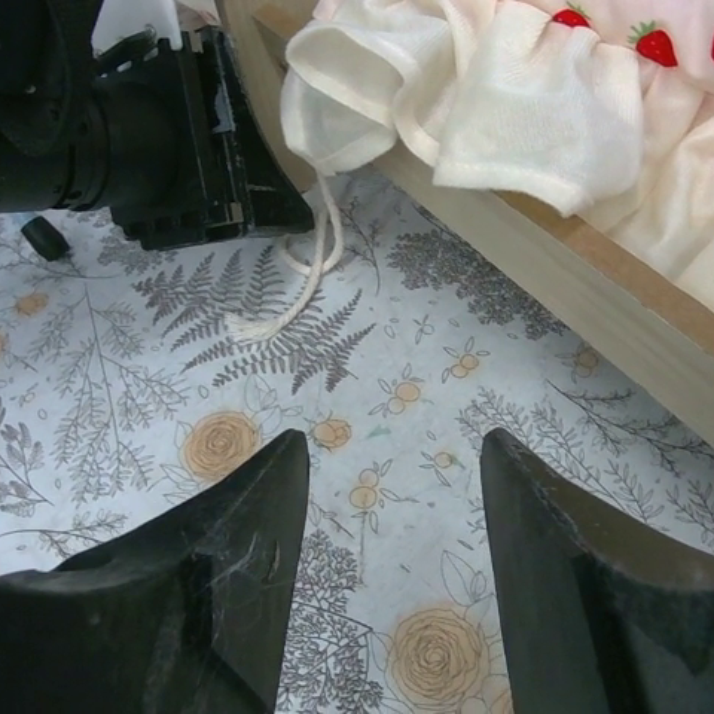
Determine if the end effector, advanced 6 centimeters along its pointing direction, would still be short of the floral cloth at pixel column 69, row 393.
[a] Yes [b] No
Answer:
[a] Yes
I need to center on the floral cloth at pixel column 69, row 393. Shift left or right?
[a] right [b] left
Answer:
[b] left
